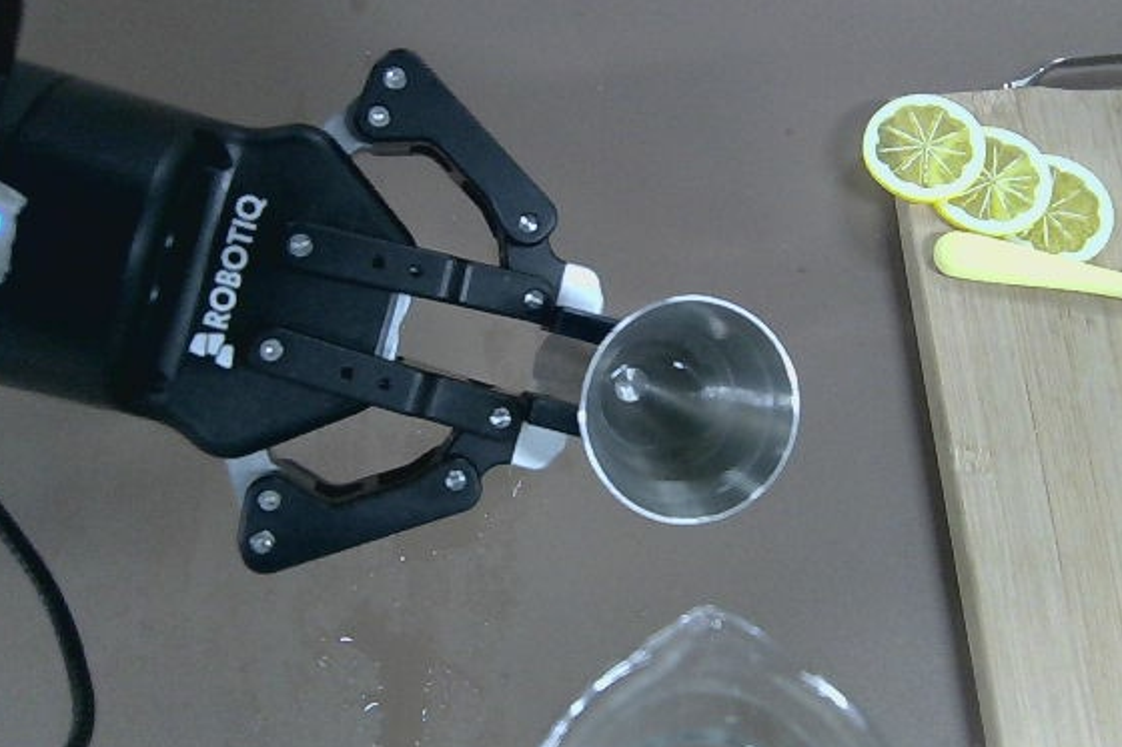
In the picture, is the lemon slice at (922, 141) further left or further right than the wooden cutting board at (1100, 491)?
left
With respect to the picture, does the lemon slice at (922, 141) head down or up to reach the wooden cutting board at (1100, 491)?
down
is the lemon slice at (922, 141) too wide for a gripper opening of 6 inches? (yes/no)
No.
